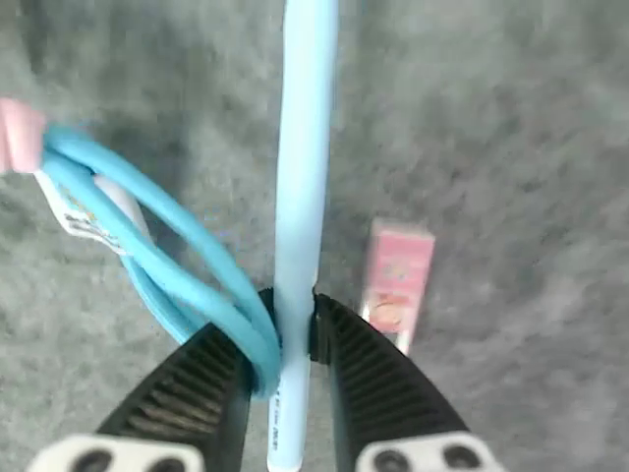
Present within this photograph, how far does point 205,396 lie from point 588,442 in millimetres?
150

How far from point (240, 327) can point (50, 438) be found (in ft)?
0.373

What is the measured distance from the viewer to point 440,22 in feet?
0.395

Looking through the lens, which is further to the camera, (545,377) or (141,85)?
(545,377)

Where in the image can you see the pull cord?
(168,247)

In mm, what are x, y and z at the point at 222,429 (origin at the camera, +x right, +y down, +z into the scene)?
(-19, 36, 83)

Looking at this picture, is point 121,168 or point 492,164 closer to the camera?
point 121,168

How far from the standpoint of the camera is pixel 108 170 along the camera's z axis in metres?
0.103

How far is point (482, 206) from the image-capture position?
137mm

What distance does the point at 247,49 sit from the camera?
123 millimetres

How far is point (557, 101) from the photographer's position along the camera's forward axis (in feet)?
0.417

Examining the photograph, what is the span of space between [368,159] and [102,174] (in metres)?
0.071

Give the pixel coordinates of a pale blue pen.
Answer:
(306, 147)

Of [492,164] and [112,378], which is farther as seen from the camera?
[112,378]

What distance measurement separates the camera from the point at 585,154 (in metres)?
0.132

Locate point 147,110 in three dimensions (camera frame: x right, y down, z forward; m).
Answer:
(-0.051, -0.036, 0.128)

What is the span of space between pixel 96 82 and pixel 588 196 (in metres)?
0.148

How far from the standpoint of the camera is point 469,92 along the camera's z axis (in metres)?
0.126

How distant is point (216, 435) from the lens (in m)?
0.081
